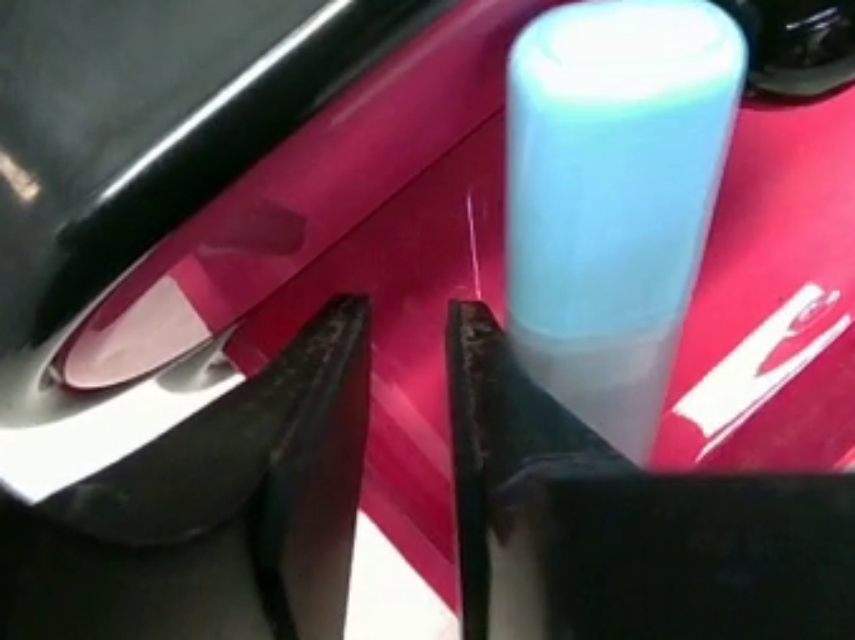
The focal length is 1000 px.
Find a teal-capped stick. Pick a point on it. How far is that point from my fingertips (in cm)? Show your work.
Where the fingertips would meet: at (405, 321), depth ≈ 14.9 cm
Teal-capped stick: at (626, 84), depth ≈ 9.1 cm
Forward = object depth - fingertip depth = 9.1 - 14.9 = -5.8 cm
Right of the fingertips ≈ 2.2 cm
Down from the fingertips ≈ -2.8 cm
Straight-line distance = √(forward² + right² + down²) = √((-5.8)² + 2.2² + (-2.8)²) = 6.8 cm
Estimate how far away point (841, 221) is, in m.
0.191
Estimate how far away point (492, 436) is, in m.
0.091
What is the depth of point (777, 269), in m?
0.193
